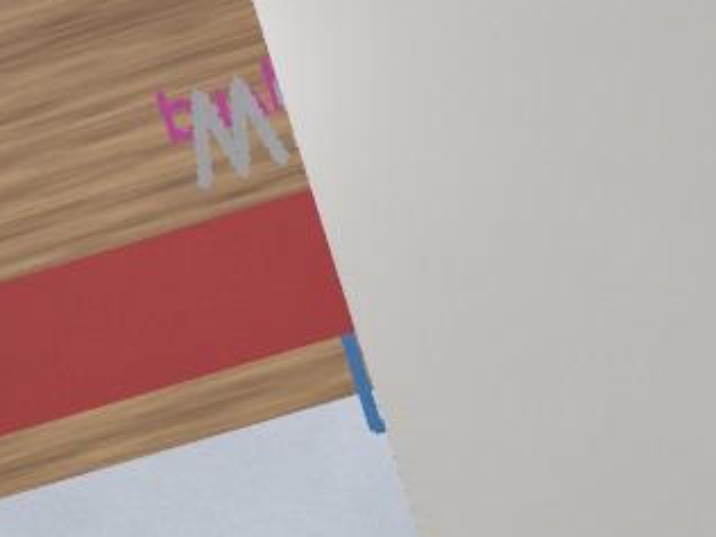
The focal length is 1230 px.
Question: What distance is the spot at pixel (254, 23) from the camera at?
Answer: 18.7 cm

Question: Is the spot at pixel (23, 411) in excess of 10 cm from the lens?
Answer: Yes

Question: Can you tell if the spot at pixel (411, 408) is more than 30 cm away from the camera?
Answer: No

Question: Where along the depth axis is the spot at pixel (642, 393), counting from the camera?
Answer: 20.3 cm

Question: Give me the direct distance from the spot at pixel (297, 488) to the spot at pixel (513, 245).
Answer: 5.4 cm

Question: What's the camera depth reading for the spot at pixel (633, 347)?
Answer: 20.1 cm

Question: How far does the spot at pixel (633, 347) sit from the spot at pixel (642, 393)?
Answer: 0.8 cm

